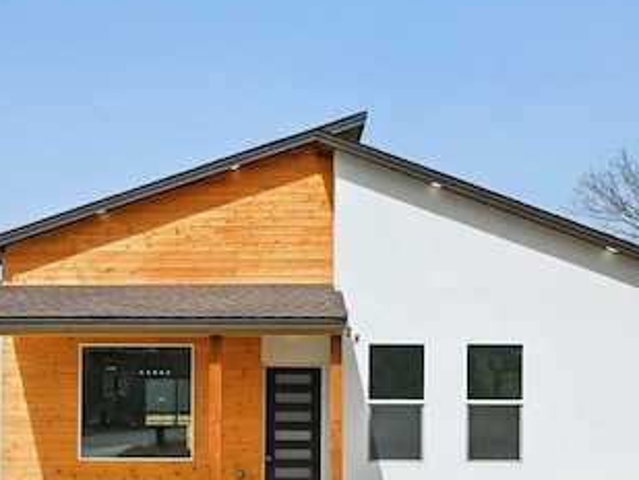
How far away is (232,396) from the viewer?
13561 millimetres

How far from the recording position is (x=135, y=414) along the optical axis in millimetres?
13495

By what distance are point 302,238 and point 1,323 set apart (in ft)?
14.7

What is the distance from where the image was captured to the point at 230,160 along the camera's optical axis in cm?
1363

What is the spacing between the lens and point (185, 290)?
13335 millimetres

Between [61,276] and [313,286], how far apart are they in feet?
12.2

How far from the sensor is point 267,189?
45.7 feet

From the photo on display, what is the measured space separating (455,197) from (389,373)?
2.66 metres

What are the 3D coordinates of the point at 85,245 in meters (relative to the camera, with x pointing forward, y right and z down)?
(13.83, -3.44, 0.08)

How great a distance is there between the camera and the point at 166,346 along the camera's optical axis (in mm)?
13648

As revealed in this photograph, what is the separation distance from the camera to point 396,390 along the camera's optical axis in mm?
13276

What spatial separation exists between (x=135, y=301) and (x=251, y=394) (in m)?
2.24

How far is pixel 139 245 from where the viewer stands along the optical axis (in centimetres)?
1384

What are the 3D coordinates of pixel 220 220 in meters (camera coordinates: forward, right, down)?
(13.89, -1.46, -0.28)

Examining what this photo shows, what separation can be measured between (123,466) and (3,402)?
2000 millimetres

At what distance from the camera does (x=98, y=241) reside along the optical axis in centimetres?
1385

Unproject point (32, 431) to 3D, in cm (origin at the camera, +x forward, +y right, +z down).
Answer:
(1346, -419, 278)

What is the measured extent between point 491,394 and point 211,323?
4.22 m
